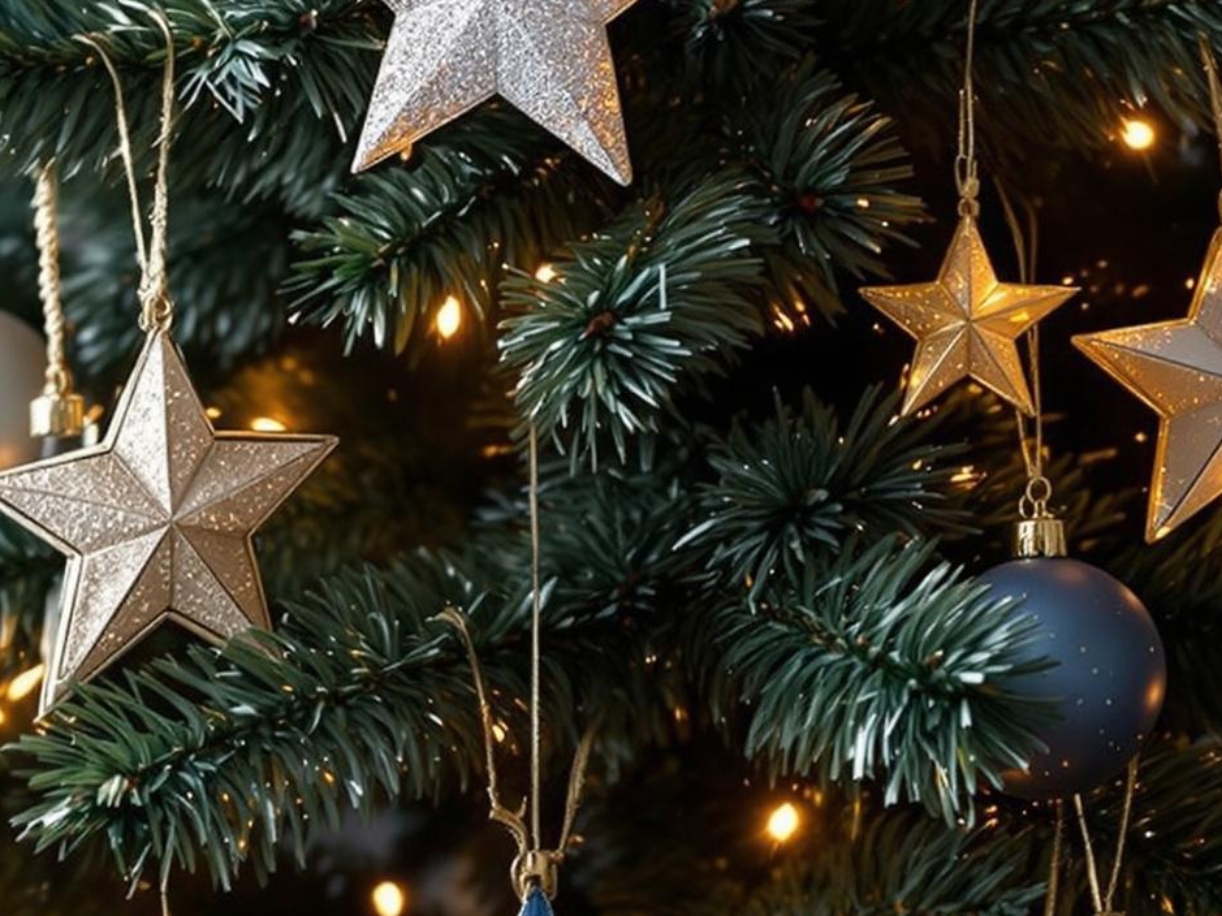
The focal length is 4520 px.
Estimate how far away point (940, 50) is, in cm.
97.3
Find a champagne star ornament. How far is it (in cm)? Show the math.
Pixel: (151, 493)
Opposite edges: (102, 673), (167, 44)
Size in pixels = sqrt((167 - 102)^2 + (673 - 44)^2) = 632 px
Real size ≈ 12.9 cm
Distance from the camera = focal length * real size / size in pixels = 4520 * 12.9 / 632 = 92.3 cm
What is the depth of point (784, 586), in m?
0.916
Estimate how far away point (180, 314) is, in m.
1.083
